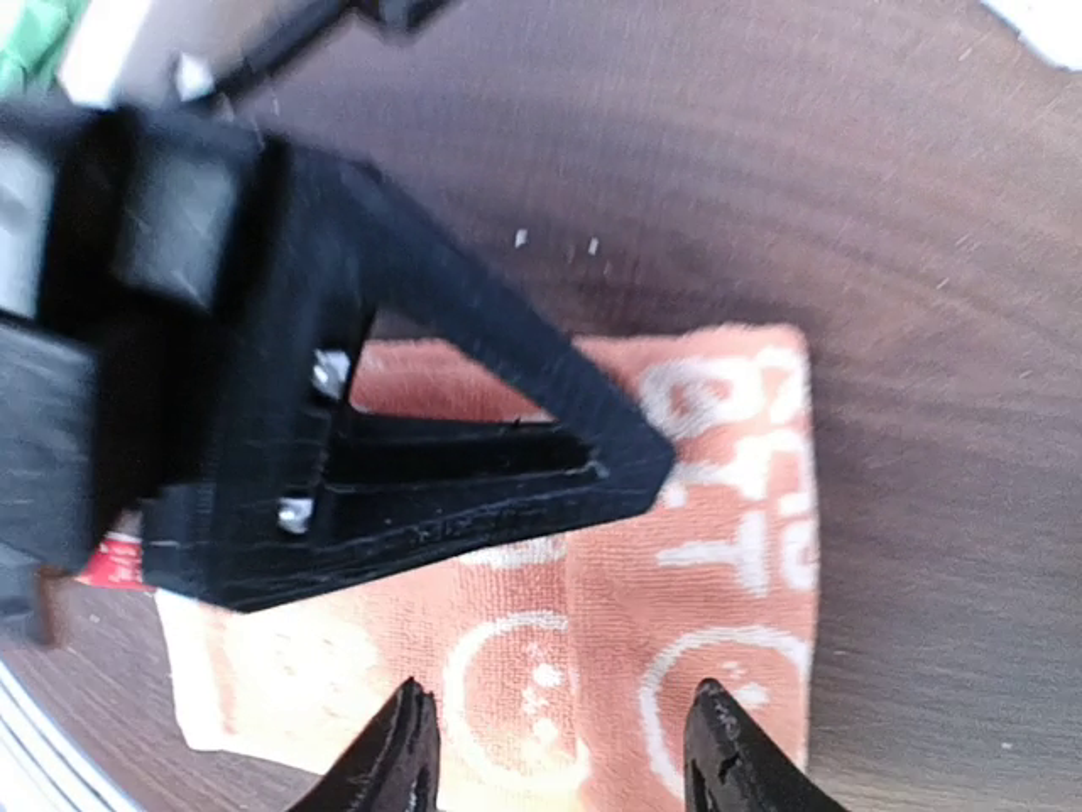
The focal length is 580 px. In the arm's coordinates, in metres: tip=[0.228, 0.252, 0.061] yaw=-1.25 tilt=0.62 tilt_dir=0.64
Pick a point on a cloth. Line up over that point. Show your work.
Cloth: at (565, 650)
Where the gripper would land: (589, 663)
Error right in the image ≈ -0.007 m
Error up in the image ≈ 0.002 m
Image right, in the arm's axes = (cos(yaw), sin(yaw)) = (cos(-1.25), sin(-1.25)) = (0.315, -0.949)
Image up, in the arm's axes = (-sin(yaw), cos(yaw)) = (0.949, 0.315)
Move = error right × image right + error up × image up = -0.007 × (0.315, -0.949) + 0.002 × (0.949, 0.315) = (0.000, 0.007) m
Goal = tip + move = (0.228, 0.252) + (0.000, 0.007) = (0.228, 0.259) m
Length of the move = √(0.000² + 0.007²) = 0.007 m
Already lined up (within 0.02 m)? 0.007 < 0.02, so yes
